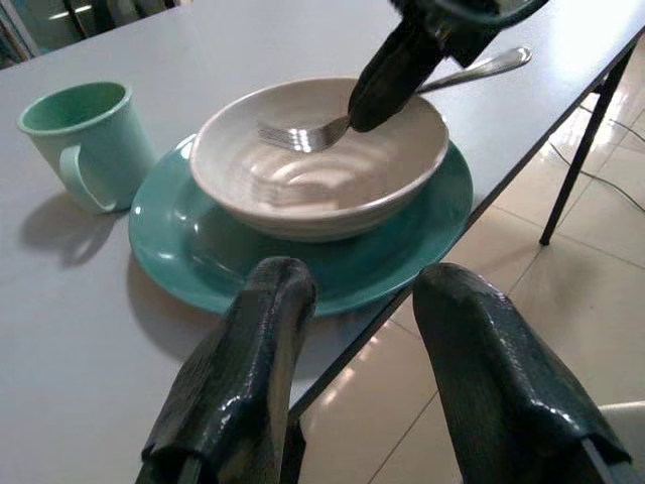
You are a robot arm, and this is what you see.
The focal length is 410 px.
Q: Checking: how far is the point at (x=105, y=162) from the point at (x=147, y=355)?
A: 7.5 cm B: 15.2 cm
A: B
Q: Given 20 cm, is the point at (x=105, y=162) nearer the camera than that?
A: No B: Yes
A: A
Q: The point at (x=545, y=303) and the point at (x=444, y=226): distance?
A: 88.4 cm B: 60.9 cm C: 41.9 cm D: 128.3 cm
A: A
Q: Is the point at (x=545, y=303) more than 130 cm from where the picture was taken?
A: No B: Yes
A: A
Q: Of the point at (x=444, y=226) and the point at (x=524, y=94), which is a longer way from the camera?
A: the point at (x=524, y=94) B: the point at (x=444, y=226)
A: A
Q: Need depth of the point at (x=147, y=355) from the camera.
A: 39.0 cm B: 68.0 cm C: 22.4 cm
A: C
Q: If I'm looking through this camera, how far away is the point at (x=19, y=324)?
A: 43.0 cm B: 25.1 cm C: 8.5 cm D: 14.6 cm
A: B
Q: The point at (x=206, y=141) — depth?
A: 27.3 cm B: 45.7 cm
A: A
